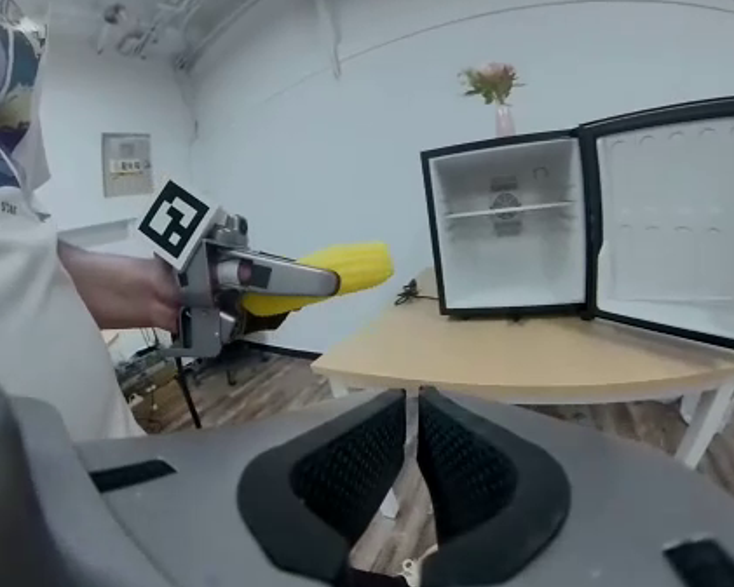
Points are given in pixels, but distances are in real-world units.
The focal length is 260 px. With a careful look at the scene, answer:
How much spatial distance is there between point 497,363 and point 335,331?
161.1cm

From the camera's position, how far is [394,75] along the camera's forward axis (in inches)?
47.21

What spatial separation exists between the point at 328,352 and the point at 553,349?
1.839ft

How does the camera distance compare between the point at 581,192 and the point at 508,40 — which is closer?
the point at 581,192

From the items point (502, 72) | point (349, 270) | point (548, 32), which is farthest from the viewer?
point (548, 32)

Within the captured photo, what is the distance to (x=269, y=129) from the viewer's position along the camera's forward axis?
1.74 meters

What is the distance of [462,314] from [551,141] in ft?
1.68

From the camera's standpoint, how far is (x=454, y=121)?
1.14 m

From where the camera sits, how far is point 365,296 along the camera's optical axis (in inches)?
69.74

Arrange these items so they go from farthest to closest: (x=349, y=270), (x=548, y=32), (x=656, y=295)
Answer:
1. (x=548, y=32)
2. (x=656, y=295)
3. (x=349, y=270)

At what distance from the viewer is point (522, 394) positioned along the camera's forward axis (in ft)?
1.40

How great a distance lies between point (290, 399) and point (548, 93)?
7.858 ft

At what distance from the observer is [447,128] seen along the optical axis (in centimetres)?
117.0

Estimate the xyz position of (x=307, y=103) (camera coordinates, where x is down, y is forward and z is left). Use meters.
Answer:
(-1.258, 1.518, 0.443)

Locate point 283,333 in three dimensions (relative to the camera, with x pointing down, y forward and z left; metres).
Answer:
(0.360, 2.354, 0.745)

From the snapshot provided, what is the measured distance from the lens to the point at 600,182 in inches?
15.25

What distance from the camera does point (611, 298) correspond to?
0.43 m

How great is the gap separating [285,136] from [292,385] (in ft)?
5.96

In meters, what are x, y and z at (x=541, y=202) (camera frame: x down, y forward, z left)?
(-0.273, 0.665, -0.530)

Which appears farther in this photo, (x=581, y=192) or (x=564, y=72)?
(x=564, y=72)

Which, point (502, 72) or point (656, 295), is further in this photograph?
point (502, 72)

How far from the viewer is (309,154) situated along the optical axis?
1.63 meters

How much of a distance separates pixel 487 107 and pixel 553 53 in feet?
1.51
